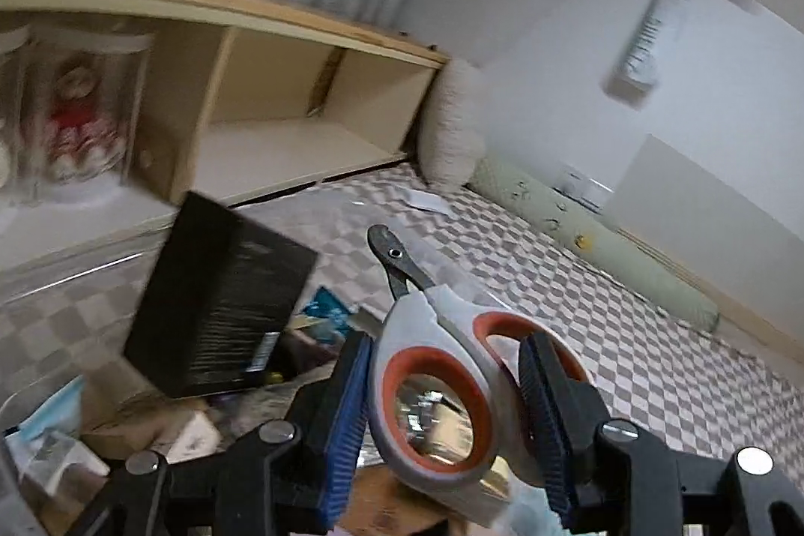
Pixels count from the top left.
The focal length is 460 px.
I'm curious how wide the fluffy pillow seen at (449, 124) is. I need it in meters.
approximately 0.154 m
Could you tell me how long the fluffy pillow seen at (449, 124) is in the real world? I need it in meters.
approximately 0.340 m
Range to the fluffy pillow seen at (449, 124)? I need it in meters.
approximately 1.118 m
